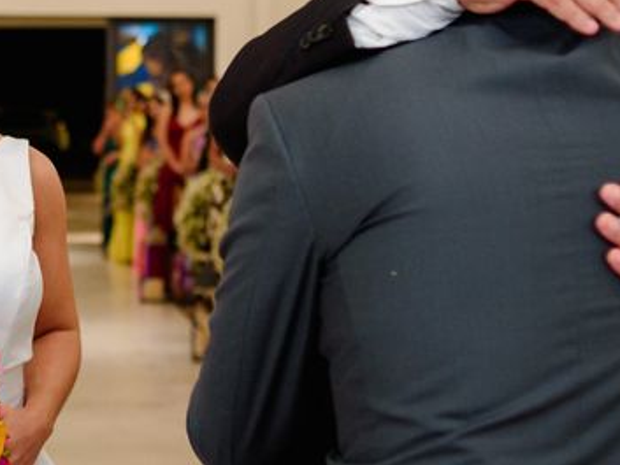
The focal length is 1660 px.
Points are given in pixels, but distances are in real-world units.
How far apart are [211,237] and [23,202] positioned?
7575 mm

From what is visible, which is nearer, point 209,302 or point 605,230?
point 605,230

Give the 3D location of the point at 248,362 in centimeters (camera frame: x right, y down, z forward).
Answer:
(-7, 15, 188)

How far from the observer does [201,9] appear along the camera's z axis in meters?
17.5

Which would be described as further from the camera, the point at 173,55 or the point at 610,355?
the point at 173,55

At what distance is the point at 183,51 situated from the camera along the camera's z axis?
17.6m

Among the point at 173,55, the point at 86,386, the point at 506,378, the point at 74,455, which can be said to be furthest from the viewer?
the point at 173,55

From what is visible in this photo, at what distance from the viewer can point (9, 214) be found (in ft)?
10.2

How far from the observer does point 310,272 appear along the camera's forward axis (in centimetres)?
183

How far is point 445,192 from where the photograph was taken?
70.2 inches

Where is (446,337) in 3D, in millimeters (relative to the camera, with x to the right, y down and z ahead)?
(146, 113, 1787)

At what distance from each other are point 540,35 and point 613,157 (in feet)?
0.52

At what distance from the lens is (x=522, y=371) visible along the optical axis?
1774mm

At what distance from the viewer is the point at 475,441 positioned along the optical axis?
5.83 ft

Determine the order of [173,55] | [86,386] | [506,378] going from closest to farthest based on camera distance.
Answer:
[506,378] → [86,386] → [173,55]

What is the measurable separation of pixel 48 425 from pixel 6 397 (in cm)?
10

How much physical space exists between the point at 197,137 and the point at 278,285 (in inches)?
455

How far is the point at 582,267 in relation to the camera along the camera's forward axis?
1.79 metres

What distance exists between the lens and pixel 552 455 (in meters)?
1.78

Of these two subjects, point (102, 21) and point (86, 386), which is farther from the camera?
point (102, 21)

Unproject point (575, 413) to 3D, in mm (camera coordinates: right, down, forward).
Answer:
(282, 192, 1789)

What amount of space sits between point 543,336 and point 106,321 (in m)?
11.3

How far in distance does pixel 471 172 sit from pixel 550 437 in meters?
0.29
